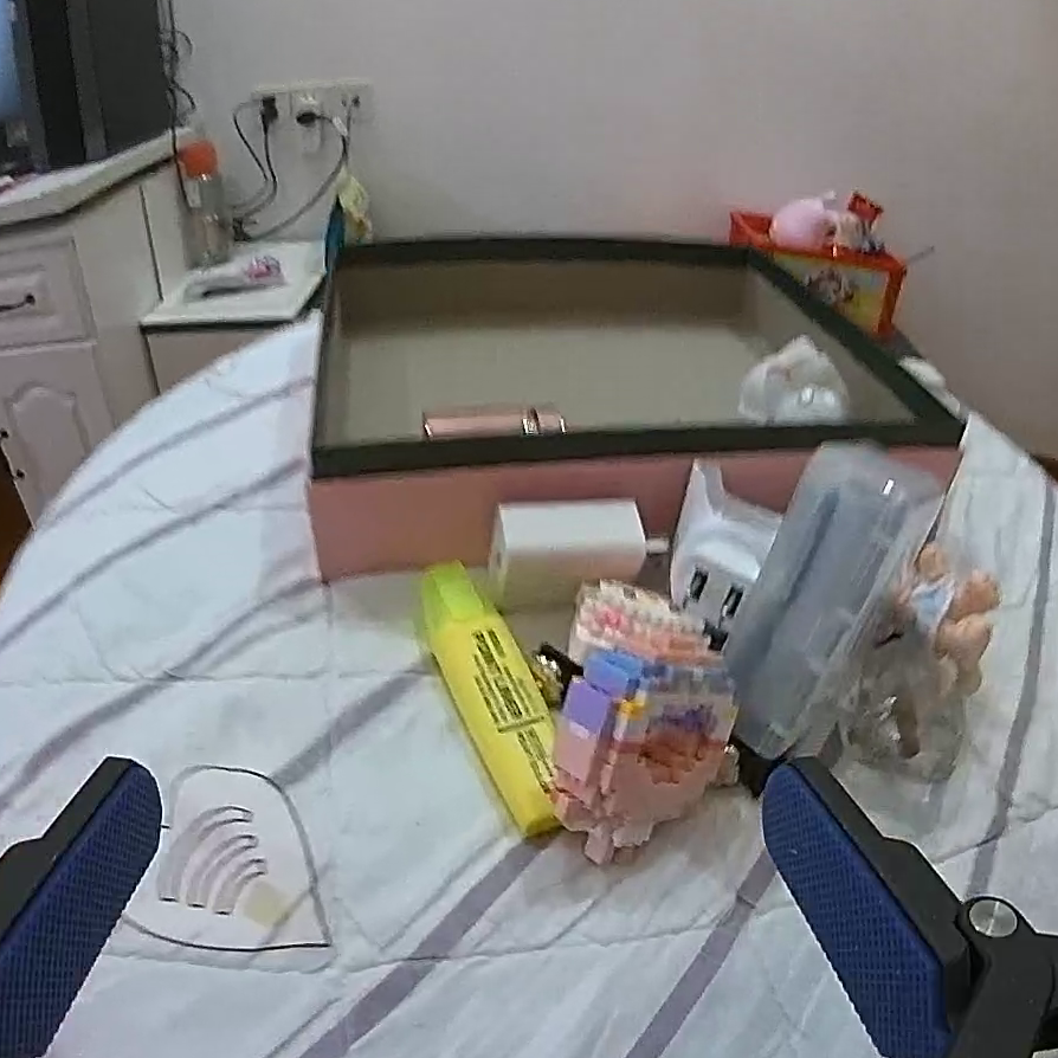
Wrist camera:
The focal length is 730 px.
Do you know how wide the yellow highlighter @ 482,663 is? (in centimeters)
2.5 cm
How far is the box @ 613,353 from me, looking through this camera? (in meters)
0.412 m
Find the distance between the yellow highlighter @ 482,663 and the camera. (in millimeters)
225 mm
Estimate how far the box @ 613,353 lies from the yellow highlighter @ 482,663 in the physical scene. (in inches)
10.0 in
